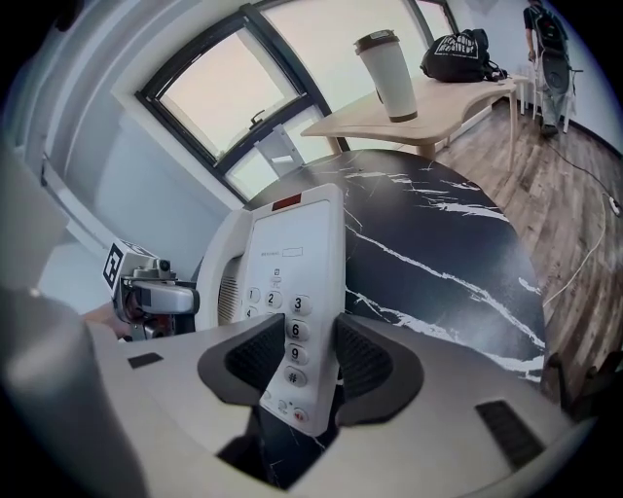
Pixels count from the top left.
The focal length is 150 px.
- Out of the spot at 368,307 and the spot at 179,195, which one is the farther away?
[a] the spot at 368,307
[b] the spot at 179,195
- b
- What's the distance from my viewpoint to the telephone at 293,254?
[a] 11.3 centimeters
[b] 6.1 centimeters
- a
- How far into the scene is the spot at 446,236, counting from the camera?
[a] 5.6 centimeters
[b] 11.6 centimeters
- b
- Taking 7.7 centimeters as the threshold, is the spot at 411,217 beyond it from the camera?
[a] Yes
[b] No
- a
